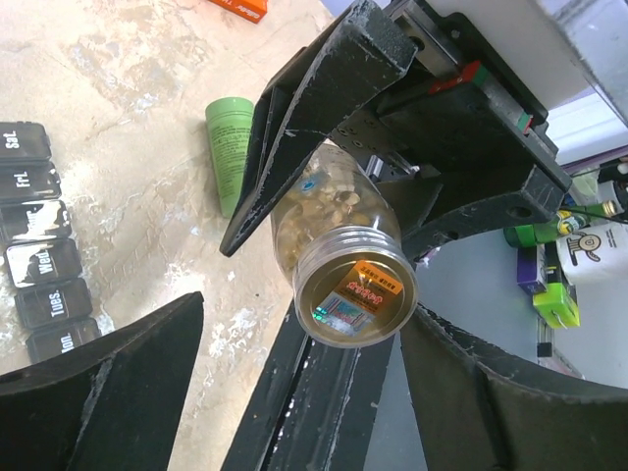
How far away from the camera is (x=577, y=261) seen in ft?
2.469

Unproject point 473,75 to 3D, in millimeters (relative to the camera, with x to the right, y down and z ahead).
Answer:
(46, -49, 114)

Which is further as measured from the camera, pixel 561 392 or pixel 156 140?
pixel 156 140

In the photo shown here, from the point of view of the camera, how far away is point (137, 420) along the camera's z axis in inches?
3.65

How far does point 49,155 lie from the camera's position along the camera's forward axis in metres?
0.266

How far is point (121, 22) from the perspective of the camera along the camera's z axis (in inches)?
13.95

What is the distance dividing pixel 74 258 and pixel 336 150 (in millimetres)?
199

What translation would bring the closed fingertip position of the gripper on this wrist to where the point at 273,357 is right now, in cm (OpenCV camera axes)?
(-3.7, 9.1, 22.2)

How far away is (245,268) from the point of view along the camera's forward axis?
37.4 cm

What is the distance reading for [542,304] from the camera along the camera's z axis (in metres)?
0.760

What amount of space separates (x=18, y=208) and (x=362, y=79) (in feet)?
0.820

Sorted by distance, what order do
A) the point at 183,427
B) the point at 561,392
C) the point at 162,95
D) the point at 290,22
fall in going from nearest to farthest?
the point at 561,392
the point at 183,427
the point at 162,95
the point at 290,22

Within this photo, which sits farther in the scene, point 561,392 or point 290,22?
point 290,22

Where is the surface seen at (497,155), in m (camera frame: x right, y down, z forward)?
(0.064, -0.030, 0.137)

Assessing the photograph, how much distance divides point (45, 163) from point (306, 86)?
234 mm

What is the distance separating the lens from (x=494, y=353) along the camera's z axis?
0.289 ft

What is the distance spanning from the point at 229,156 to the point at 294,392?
0.764 ft

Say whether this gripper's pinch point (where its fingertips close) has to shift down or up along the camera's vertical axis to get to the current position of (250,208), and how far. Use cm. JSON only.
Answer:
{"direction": "up", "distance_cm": 3.7}

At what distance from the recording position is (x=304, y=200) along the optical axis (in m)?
0.150

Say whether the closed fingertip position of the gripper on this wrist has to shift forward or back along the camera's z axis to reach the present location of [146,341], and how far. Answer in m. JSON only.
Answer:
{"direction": "back", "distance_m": 0.051}

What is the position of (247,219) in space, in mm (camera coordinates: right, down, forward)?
(-31, -8, 162)

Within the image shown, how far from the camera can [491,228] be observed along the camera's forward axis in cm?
15.2

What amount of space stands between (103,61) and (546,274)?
811 millimetres

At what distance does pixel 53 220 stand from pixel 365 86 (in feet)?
0.800

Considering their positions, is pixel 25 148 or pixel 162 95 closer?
pixel 25 148

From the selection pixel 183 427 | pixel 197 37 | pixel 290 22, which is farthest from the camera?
pixel 290 22

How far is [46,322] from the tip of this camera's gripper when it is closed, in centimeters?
19.2
